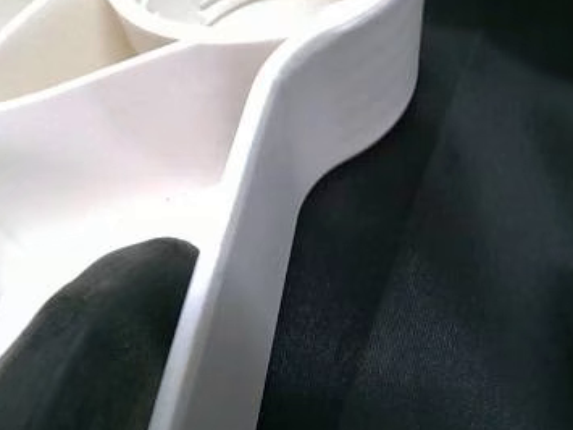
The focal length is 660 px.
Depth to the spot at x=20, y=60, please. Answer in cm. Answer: 12.4
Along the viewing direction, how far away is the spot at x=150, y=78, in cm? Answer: 10.3
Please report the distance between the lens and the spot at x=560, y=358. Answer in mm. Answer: 96
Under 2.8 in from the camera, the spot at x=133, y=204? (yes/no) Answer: no
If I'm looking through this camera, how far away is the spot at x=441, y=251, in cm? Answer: 11.1
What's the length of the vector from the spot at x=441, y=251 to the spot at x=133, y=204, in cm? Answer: 5.6
